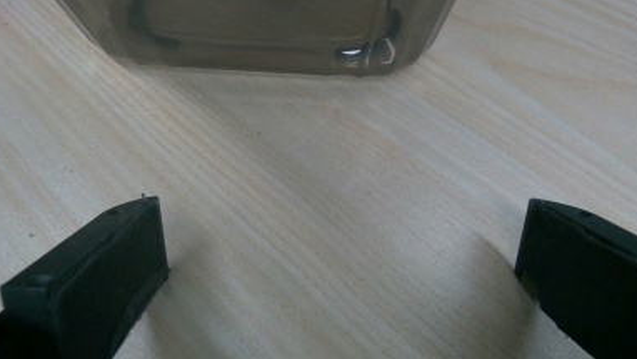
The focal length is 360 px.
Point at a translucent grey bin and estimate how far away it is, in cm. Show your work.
Position in the image: (354, 30)
Edges: (84, 30), (439, 30)
Span in pixels = 439 − 84 = 355 px
Physical span ≈ 13.7 cm
Depth = focal length × physical span ÷ span in pixels = 360 × 13.7 ÷ 355 = 13.9 cm
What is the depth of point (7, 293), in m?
0.052
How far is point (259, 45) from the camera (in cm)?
13.5
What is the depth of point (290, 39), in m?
0.136
